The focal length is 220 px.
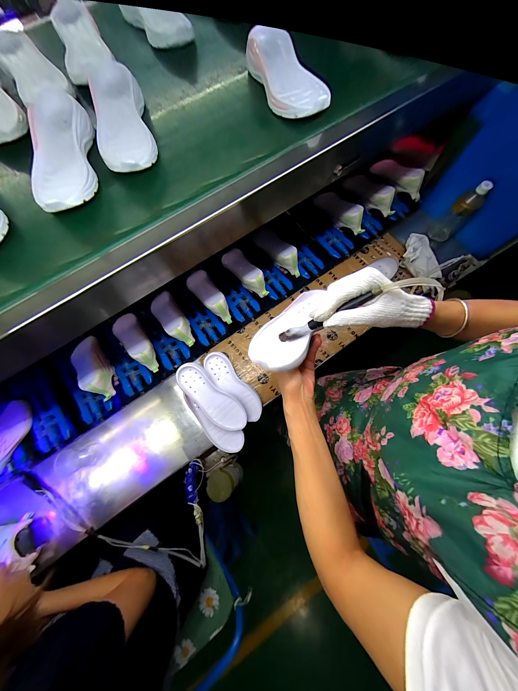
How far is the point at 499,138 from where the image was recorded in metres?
0.442

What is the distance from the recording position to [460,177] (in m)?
0.510

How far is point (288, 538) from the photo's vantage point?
118.1cm

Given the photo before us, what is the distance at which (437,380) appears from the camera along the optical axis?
0.215 metres

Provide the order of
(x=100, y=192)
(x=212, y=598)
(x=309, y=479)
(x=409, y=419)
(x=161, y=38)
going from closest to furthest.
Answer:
(x=409, y=419), (x=309, y=479), (x=100, y=192), (x=161, y=38), (x=212, y=598)

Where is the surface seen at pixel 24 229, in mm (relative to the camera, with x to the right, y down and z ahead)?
(-368, -182, 343)

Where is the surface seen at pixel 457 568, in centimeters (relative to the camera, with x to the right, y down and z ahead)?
(11.4, 12.7, 12.5)

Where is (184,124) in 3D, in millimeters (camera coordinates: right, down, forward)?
(-135, -399, 394)

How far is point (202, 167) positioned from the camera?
37.2cm

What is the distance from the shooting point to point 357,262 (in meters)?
0.701

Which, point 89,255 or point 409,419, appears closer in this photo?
point 409,419

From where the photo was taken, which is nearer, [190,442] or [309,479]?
[309,479]

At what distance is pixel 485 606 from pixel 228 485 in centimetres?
58.1

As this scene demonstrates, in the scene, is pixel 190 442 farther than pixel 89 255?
Yes

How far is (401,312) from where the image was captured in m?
0.290

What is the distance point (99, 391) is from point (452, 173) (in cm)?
106.0

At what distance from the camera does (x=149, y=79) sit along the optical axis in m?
0.408

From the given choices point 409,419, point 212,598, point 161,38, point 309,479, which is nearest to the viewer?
point 409,419

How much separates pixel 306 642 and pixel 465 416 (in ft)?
6.333

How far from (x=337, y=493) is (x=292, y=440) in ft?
0.300

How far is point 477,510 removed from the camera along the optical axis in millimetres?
132

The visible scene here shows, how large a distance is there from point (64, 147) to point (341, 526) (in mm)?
685

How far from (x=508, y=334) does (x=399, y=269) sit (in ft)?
1.680
